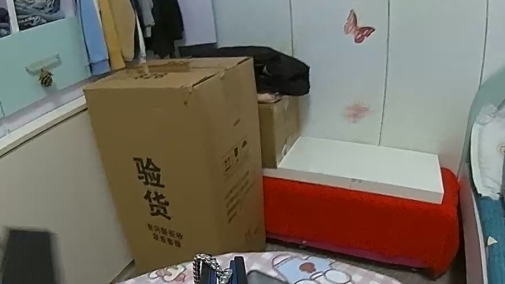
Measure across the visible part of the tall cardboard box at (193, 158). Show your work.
Physical size ≈ 52.8 cm
Endpoints: (106, 174), (260, 146)
Size in pixels = √((260 - 106)² + (174 - 146)²) = 157 px
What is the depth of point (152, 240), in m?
1.195
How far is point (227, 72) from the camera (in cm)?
89.2
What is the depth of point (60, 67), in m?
0.998
